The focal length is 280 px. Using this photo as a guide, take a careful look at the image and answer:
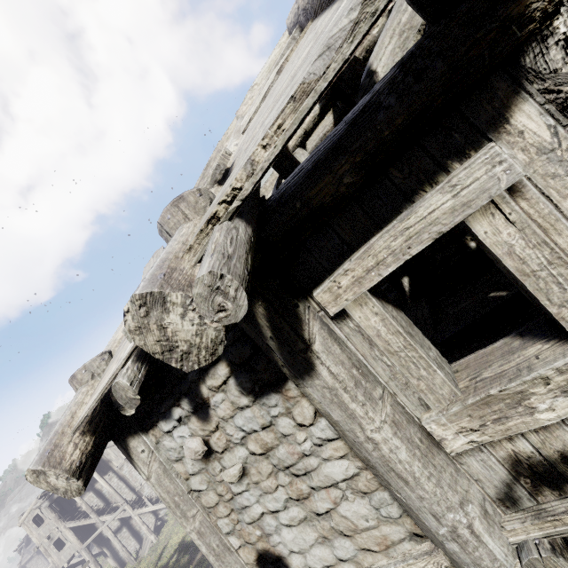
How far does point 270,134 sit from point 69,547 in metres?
38.9

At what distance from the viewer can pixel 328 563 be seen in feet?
8.82

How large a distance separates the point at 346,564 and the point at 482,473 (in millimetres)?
1570

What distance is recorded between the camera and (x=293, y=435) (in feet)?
8.11

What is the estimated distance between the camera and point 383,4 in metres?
0.99

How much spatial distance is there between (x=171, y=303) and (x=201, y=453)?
213 centimetres

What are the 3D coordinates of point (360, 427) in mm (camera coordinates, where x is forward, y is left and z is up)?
(2014, -544, -1016)

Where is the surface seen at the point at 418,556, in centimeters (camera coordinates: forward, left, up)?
(220, -104, -211)

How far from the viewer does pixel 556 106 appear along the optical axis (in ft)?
4.62

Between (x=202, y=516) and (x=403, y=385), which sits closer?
(x=403, y=385)

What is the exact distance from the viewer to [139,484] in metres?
28.5

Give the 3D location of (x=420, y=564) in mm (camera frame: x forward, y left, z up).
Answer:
(2195, -1053, -2171)

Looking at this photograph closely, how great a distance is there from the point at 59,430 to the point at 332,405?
2.76 m

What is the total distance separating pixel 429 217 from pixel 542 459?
1792mm

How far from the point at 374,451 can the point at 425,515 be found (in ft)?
1.89

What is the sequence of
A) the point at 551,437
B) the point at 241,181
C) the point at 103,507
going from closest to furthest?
the point at 241,181 < the point at 551,437 < the point at 103,507

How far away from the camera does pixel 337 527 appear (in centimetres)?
254

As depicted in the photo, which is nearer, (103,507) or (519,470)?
(519,470)

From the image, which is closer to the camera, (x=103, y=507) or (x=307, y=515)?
(x=307, y=515)

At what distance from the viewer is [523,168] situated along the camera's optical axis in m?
1.52

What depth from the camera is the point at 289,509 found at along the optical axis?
273cm

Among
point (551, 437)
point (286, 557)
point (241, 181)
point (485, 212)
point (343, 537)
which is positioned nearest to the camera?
point (241, 181)

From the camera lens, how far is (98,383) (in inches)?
118
